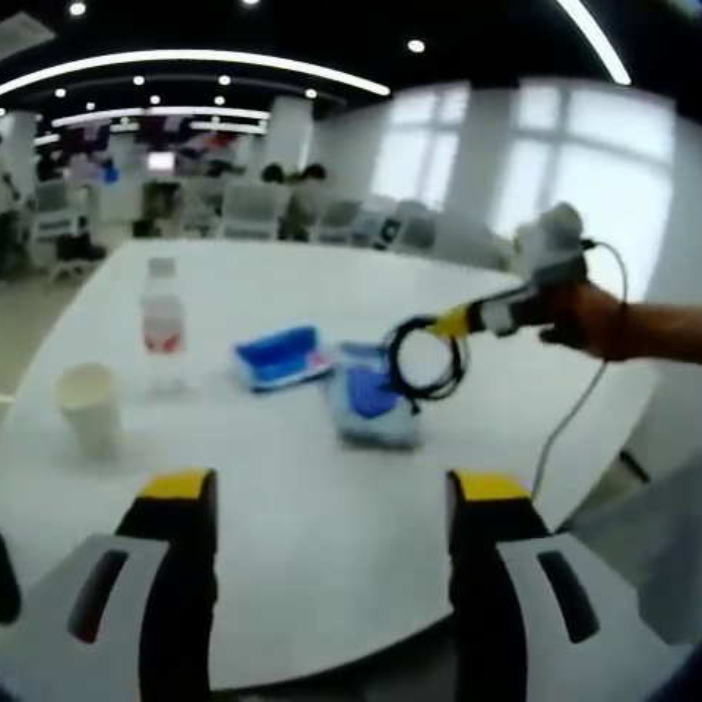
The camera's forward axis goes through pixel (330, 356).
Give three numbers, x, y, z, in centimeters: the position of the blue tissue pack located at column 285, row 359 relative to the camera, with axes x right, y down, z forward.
(-6.6, 2.1, 45.1)
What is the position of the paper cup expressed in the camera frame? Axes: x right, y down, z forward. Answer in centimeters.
(-24.3, 4.6, 23.2)
